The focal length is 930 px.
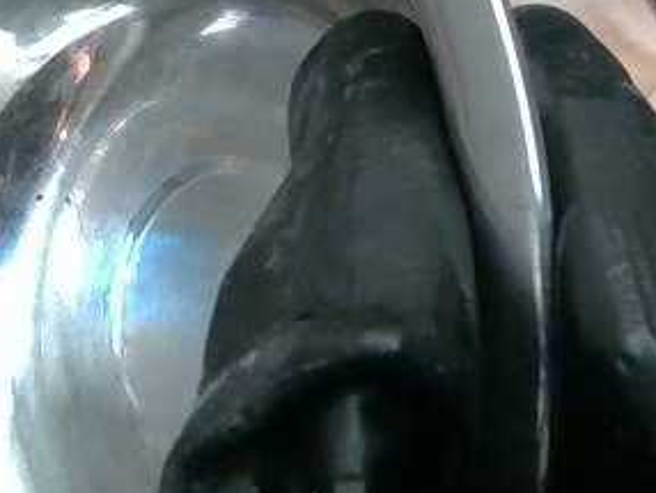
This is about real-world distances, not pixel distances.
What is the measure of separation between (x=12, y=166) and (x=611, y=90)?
0.113 metres

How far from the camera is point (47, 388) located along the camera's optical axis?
151mm

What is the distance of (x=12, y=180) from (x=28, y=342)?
2.6 cm

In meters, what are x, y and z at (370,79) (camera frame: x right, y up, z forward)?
(0.003, 0.013, 0.068)

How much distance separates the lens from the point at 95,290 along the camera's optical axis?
0.487 feet

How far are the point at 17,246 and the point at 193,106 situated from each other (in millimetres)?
41

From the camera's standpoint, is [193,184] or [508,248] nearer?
[508,248]

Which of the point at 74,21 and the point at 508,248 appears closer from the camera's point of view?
the point at 508,248

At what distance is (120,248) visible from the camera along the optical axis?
0.480 ft

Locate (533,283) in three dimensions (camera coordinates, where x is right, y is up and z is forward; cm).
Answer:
(1.4, -0.2, 6.1)

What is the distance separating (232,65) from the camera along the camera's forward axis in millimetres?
132

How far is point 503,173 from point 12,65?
0.110m

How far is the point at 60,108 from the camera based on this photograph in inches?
5.91

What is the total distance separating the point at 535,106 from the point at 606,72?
11mm

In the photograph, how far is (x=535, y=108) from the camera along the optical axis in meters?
0.062

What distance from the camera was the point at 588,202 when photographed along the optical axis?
0.196 feet

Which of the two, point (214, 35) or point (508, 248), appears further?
point (214, 35)

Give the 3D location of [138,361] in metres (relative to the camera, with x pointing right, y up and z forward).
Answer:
(-0.028, -0.017, 0.142)

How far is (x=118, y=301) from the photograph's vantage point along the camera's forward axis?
0.478ft

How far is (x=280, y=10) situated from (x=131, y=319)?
5.3 centimetres

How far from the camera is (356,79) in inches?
2.72
